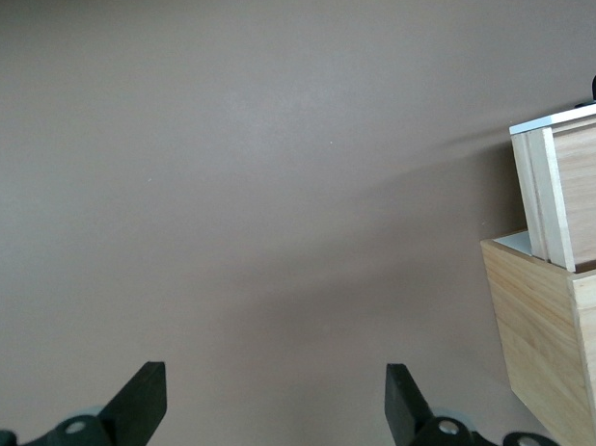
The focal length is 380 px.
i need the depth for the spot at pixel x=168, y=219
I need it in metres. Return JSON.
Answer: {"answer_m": 0.565}
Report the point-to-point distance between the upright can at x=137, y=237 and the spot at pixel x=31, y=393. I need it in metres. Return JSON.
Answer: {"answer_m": null}
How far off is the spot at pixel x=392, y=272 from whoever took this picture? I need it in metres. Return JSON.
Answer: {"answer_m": 0.570}
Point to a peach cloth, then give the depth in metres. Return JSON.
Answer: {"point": null, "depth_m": null}
